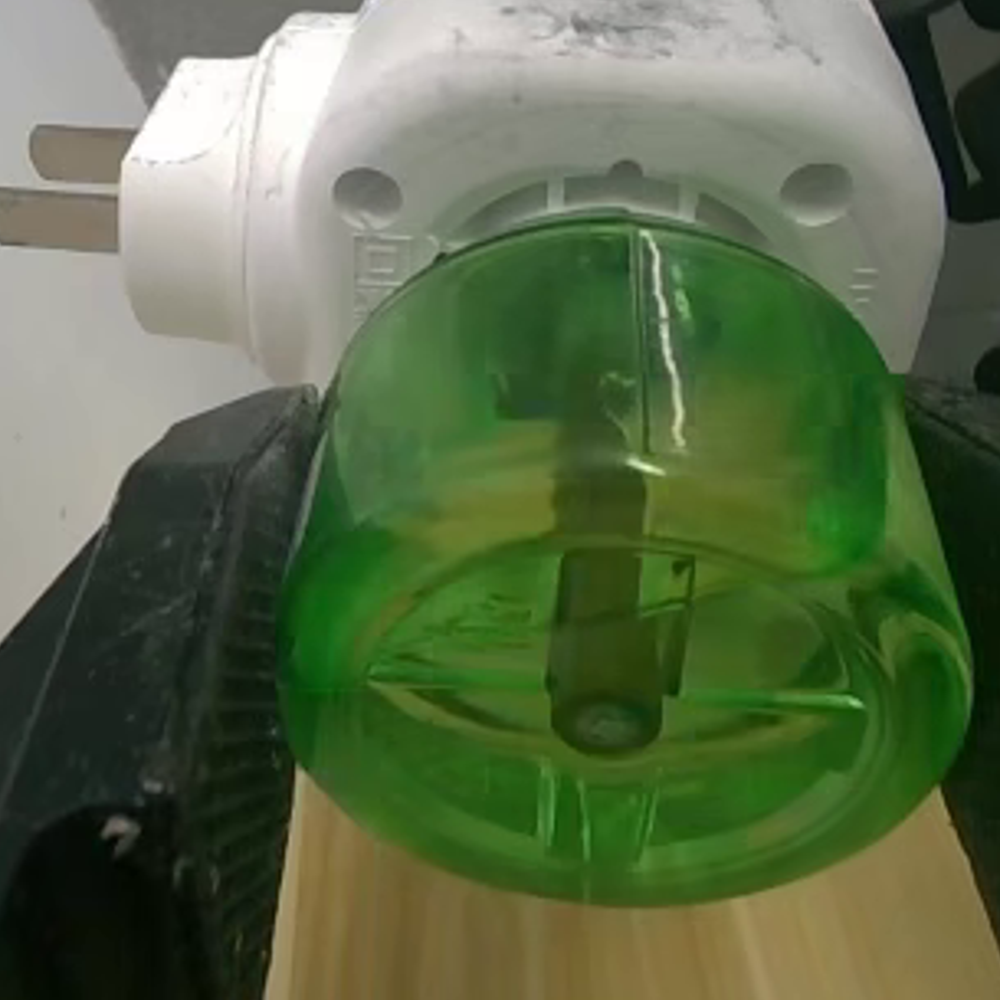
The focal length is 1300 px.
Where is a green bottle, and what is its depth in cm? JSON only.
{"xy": [627, 634], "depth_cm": 7.6}
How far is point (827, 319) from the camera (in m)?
0.086
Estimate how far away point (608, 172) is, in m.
0.098
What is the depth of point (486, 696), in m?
0.079
